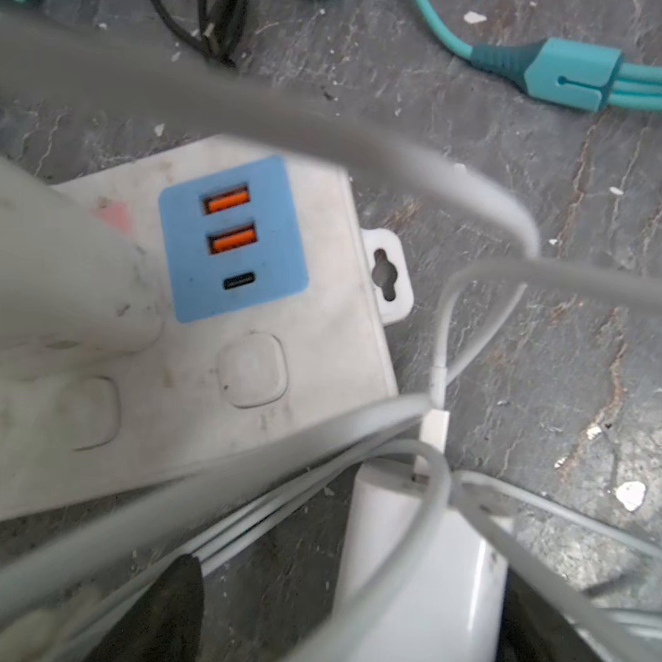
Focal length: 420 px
Depth aside, aligning with the power strip at (196,410) needs a move of 33 millimetres left and 31 millimetres up.
